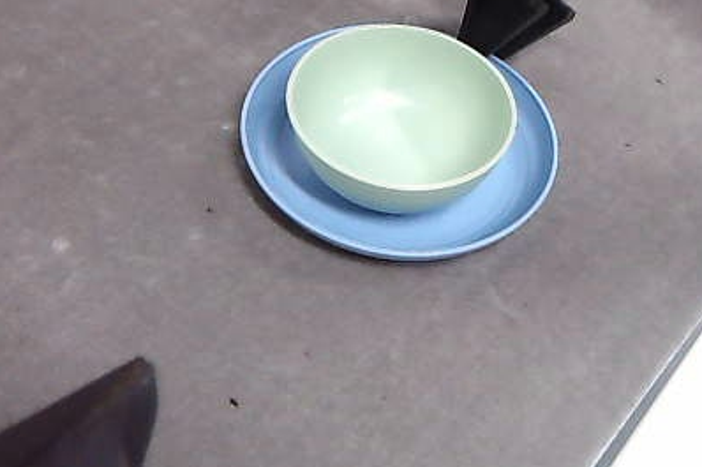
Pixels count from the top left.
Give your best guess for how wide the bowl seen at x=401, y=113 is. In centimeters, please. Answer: Measured across, the bowl seen at x=401, y=113 comes to 13.3 cm.
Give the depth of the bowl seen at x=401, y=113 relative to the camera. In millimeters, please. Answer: The bowl seen at x=401, y=113 lies at roughly 530 mm from the camera.
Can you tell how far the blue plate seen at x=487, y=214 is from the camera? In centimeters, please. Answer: In this image, the depth of the blue plate seen at x=487, y=214 is roughly 49.1 cm.
